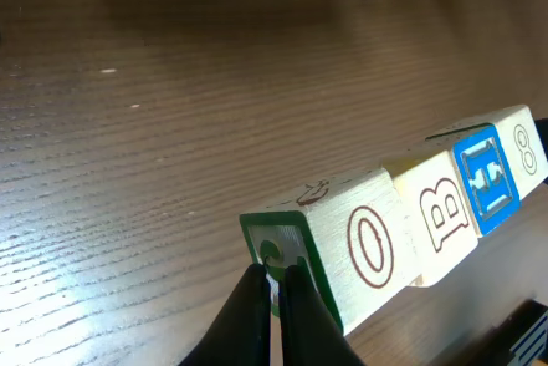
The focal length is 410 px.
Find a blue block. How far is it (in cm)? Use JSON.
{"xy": [487, 178], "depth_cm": 12.5}
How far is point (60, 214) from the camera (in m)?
0.16
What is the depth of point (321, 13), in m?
0.23
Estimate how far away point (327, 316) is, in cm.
6.8
